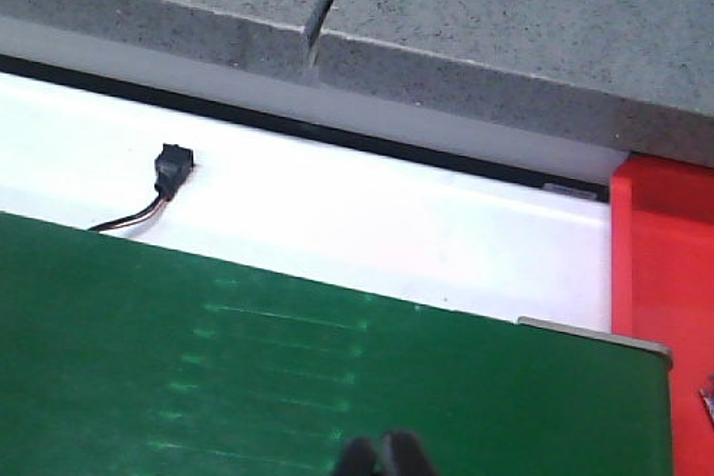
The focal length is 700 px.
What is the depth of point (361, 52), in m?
0.449
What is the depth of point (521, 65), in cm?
44.1
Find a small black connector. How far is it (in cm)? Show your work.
Pixel: (173, 163)
Opposite edges: (154, 161), (184, 178)
Size in the image = √((184 − 154)² + (178 − 161)²) = 34 px
Physical size ≈ 2.3 cm
Distance = focal length × physical size / size in the image = 700 × 2.3 / 34 = 47.4 cm
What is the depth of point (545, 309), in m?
0.448
